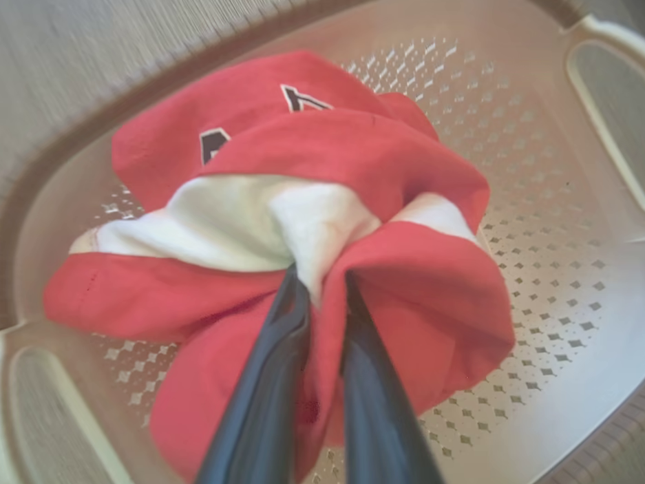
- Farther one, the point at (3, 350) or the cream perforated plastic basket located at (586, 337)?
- I think the cream perforated plastic basket located at (586, 337).
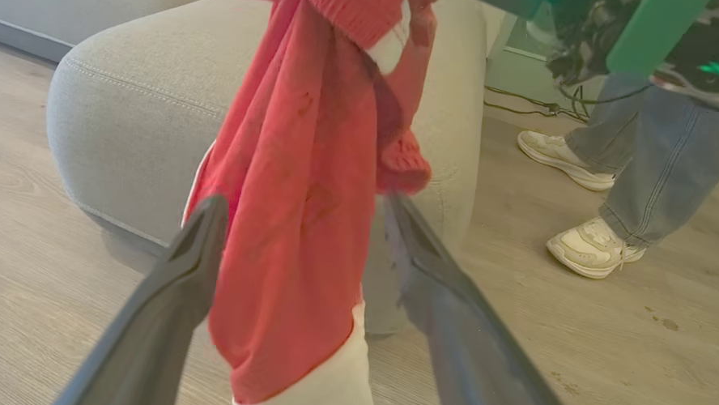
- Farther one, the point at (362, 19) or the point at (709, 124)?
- I think the point at (709, 124).
